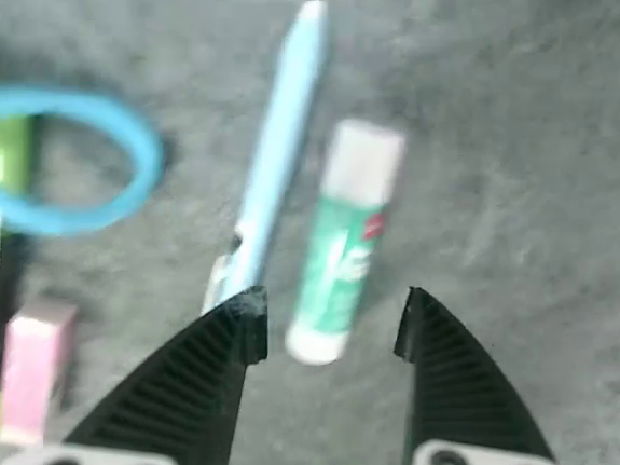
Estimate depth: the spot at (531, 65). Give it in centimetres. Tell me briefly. The spot at (531, 65) has a depth from the camera of 14.4 centimetres.
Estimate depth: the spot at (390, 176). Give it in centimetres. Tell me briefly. The spot at (390, 176) has a depth from the camera of 15.8 centimetres.
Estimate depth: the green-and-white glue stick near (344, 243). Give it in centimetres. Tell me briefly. The green-and-white glue stick near (344, 243) has a depth from the camera of 15.1 centimetres.
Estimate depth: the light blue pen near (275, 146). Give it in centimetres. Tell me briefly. The light blue pen near (275, 146) has a depth from the camera of 15.1 centimetres.
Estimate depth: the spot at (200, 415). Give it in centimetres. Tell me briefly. The spot at (200, 415) has a depth from the camera of 8.8 centimetres.
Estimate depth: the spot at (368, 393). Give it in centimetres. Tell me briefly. The spot at (368, 393) has a depth from the camera of 19.1 centimetres.
